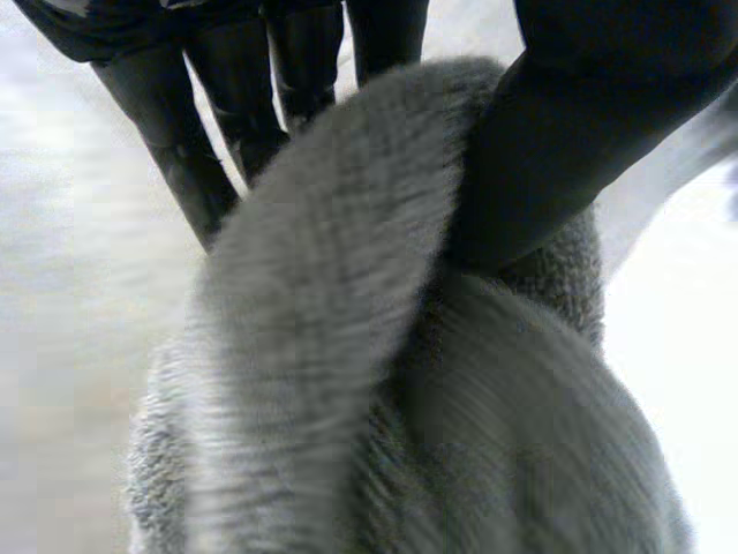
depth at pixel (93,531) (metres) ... 0.472
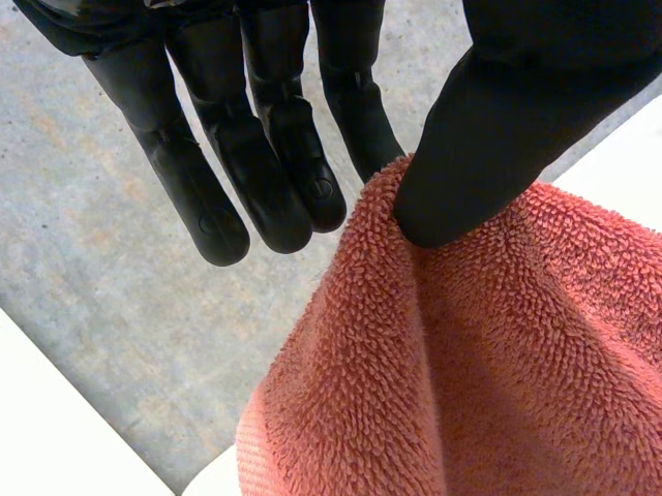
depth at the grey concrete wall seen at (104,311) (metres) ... 0.648
